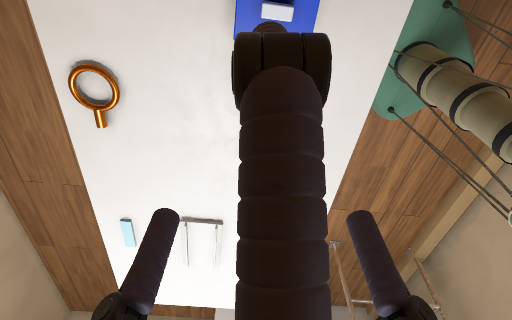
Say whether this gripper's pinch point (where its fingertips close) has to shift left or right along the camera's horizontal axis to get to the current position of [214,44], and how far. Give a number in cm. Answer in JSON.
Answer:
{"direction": "left", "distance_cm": 6.8}

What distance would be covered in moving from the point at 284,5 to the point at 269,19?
0.086 ft

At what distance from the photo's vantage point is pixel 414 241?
2.203 meters

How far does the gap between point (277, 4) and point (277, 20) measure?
0.023 meters

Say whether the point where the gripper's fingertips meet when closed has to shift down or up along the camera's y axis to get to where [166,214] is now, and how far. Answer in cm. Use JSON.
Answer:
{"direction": "down", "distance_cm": 2.1}

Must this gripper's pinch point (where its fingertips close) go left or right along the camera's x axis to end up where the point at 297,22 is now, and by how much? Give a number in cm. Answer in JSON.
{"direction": "right", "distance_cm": 4.5}

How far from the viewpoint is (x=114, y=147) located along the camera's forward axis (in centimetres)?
55.0

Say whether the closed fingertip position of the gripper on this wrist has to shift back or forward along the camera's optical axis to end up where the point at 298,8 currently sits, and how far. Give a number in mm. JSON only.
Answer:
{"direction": "forward", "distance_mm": 197}

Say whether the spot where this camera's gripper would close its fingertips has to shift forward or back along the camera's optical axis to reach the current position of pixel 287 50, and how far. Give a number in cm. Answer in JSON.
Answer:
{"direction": "back", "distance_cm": 8.6}

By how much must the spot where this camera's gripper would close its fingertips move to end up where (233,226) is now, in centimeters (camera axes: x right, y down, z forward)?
(-5.9, 15.6, 55.7)

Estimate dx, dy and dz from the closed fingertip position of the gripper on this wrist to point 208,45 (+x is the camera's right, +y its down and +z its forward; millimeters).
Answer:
(-77, -182, 304)

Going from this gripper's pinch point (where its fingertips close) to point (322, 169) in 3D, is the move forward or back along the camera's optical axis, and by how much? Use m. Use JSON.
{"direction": "back", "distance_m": 0.088}

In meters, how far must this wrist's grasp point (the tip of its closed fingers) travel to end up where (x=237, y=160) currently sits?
0.439

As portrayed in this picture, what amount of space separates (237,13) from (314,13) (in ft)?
0.296

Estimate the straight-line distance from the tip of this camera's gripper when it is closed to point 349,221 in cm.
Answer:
5.1

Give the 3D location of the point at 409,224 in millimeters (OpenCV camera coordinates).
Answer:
(1138, 478, 2094)

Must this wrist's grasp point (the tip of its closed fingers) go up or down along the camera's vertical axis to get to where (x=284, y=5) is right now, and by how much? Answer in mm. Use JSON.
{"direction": "up", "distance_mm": 178}

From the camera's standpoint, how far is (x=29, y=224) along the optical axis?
6.922 feet

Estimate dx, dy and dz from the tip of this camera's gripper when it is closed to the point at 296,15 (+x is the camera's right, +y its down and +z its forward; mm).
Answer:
(44, -176, 201)

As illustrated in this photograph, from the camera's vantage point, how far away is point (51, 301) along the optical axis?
8.473 feet
